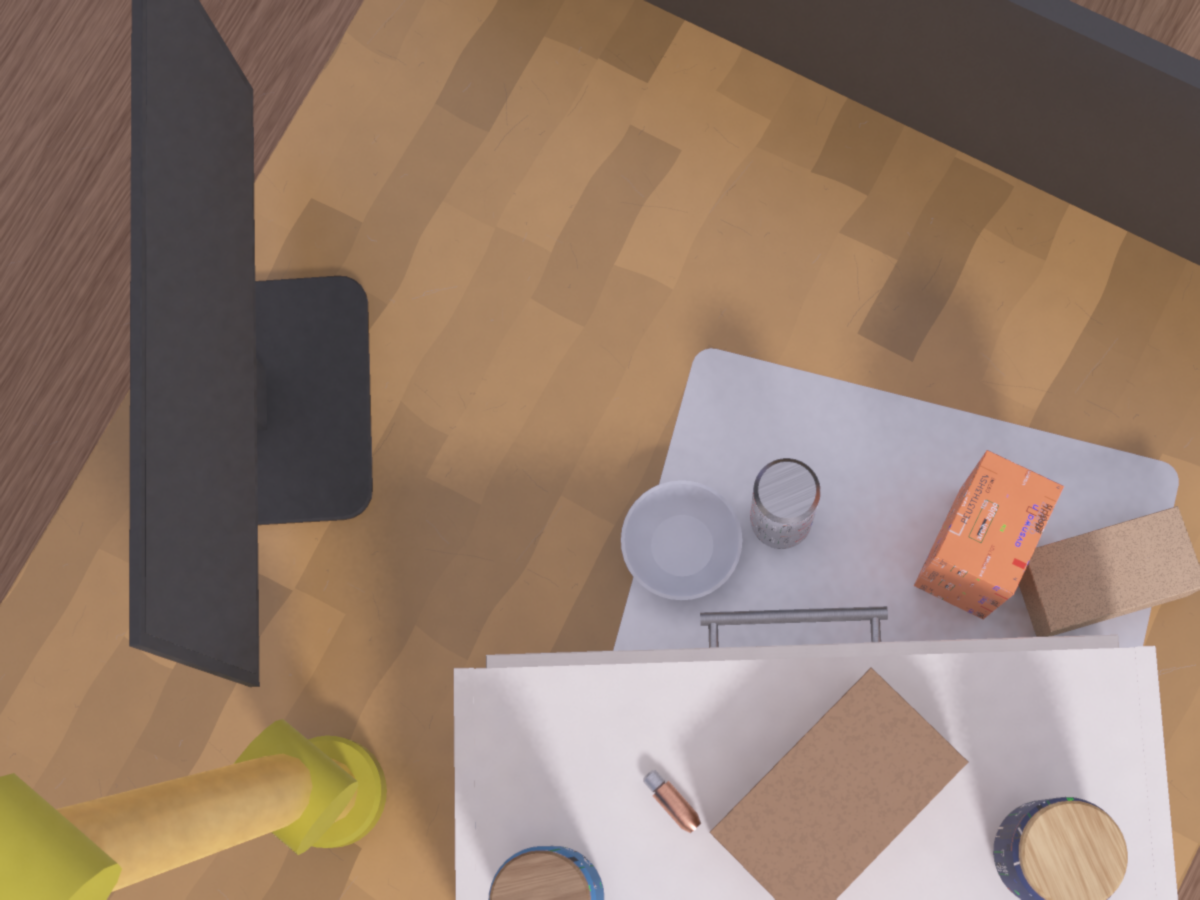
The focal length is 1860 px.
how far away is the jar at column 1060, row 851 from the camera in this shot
1.24 m.
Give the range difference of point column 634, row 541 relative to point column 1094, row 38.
Point column 634, row 541 is 0.23 m farther back.
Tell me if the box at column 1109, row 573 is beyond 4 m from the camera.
nope
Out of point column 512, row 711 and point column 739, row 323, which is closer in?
Closer: point column 512, row 711
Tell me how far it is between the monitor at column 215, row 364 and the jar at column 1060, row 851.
Roughly 0.71 m.
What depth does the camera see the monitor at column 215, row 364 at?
1.42 m.
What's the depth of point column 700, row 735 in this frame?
1.39 m.
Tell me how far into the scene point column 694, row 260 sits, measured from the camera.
1.64 m or so.
